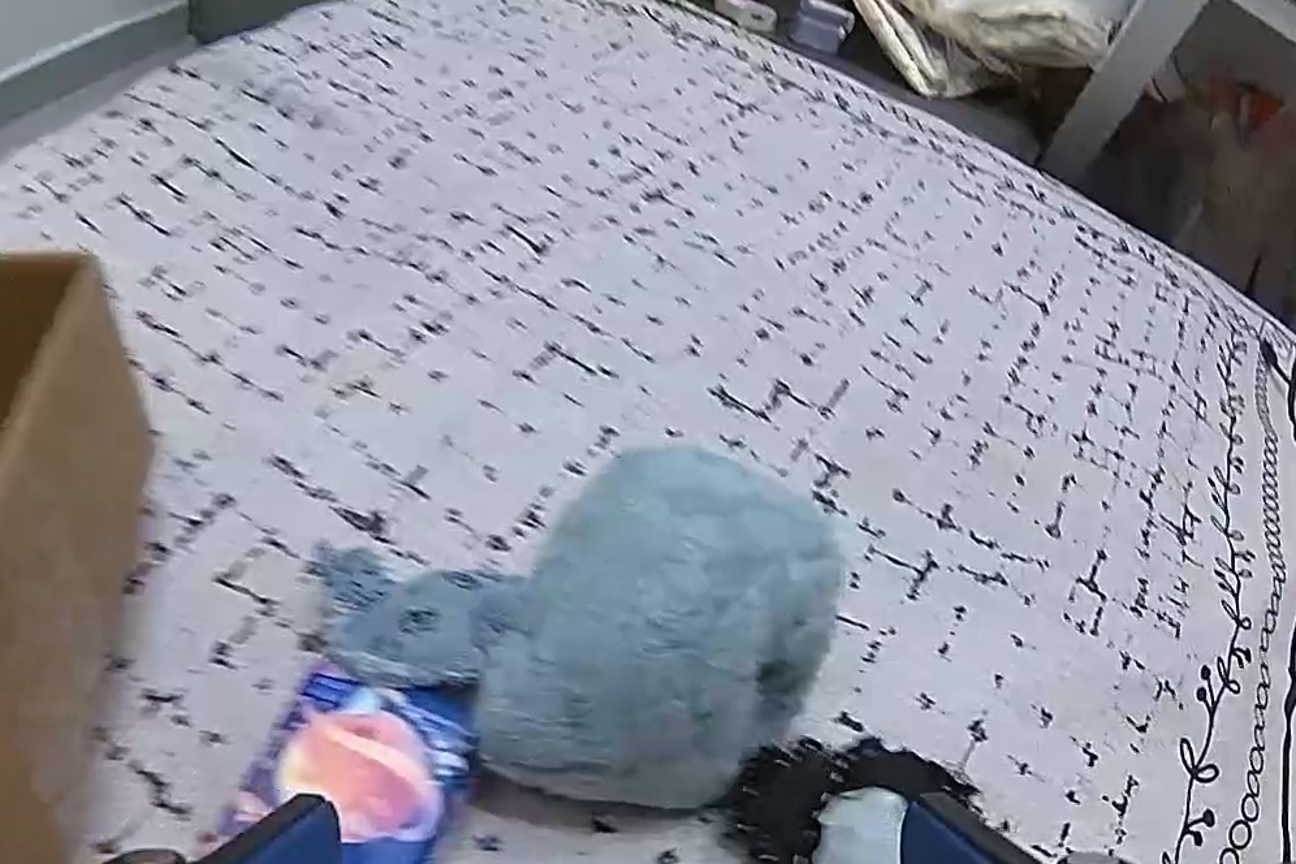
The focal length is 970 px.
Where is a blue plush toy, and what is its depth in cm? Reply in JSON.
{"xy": [666, 633], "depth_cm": 20.8}
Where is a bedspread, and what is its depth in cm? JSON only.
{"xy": [441, 240], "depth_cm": 39.2}
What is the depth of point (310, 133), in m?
0.43
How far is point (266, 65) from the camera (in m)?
0.46
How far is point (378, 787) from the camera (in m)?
0.22
